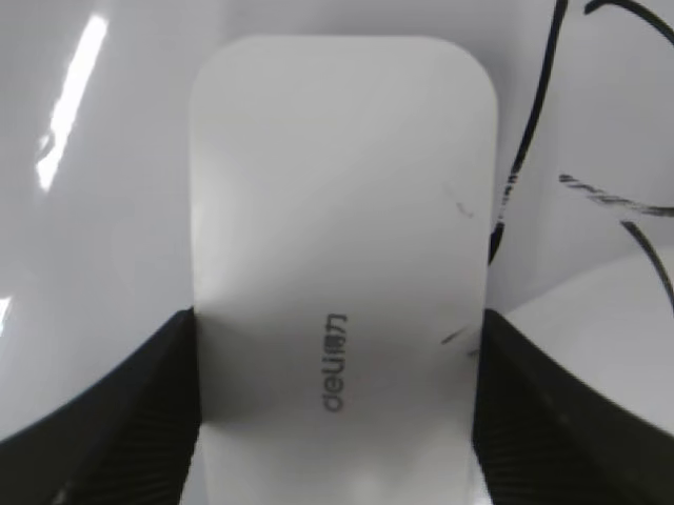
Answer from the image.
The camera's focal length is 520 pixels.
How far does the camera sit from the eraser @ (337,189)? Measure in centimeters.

Roughly 10.3 centimeters.

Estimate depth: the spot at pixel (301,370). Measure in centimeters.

It's 11.2 centimeters away.

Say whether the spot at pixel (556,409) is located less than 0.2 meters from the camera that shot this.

Yes

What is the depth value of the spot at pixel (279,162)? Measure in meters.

0.103 meters or so.

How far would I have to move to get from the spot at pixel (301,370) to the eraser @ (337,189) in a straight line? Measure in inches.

My estimate is 1.6 inches.

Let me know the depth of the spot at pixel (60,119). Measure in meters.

Its depth is about 0.137 meters.

